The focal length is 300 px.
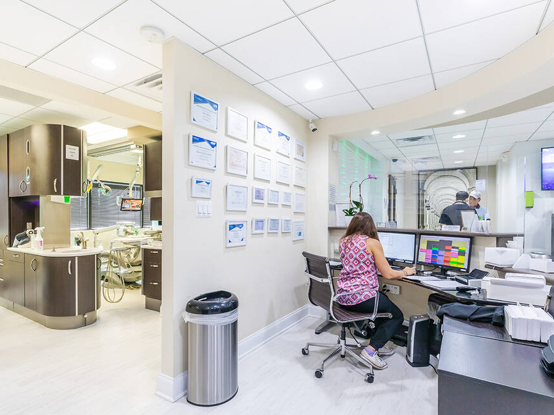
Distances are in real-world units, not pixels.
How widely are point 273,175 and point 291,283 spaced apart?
1273 mm

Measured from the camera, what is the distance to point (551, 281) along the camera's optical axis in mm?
2098

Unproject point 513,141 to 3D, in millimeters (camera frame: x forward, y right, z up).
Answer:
(4805, 3699, 1030)

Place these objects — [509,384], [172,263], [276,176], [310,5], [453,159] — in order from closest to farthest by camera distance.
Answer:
[509,384] → [310,5] → [172,263] → [276,176] → [453,159]

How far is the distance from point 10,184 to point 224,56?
3.60m

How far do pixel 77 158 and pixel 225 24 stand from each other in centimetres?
287

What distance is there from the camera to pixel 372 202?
4.37 meters

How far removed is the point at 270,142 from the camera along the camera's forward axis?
314cm

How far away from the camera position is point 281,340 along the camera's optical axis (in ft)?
10.2

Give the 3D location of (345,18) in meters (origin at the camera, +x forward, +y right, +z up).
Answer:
(1.92, 0.43, 1.19)

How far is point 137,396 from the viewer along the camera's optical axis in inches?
83.7

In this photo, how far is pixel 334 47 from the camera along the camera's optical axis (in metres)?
2.23

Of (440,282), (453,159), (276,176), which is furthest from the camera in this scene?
(453,159)

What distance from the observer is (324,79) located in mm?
2755

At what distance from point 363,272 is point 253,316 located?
1.12m

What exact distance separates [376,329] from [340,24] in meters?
2.46

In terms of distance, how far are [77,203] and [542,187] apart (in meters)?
7.84

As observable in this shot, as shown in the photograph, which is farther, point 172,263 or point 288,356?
point 288,356

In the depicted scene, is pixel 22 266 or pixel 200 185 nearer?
pixel 200 185

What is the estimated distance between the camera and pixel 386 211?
425 cm

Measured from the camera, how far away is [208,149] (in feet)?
7.83

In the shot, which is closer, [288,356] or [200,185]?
[200,185]

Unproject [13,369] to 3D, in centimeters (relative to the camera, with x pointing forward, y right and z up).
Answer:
(247, -216, -133)
